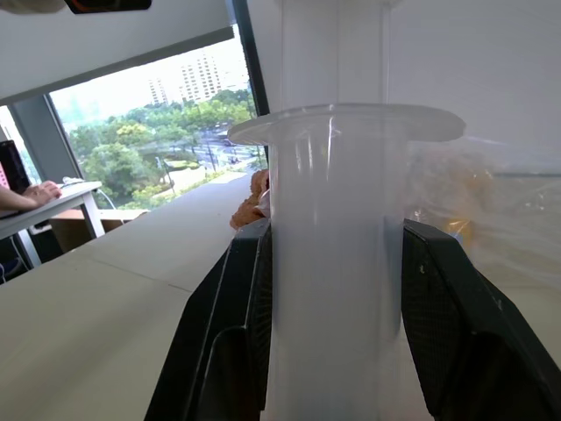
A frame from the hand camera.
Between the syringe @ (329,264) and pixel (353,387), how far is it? 3.0 cm
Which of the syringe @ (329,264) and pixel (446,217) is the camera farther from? Pixel (446,217)
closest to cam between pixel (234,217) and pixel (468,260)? Pixel (468,260)
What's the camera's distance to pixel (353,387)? 8.3 cm
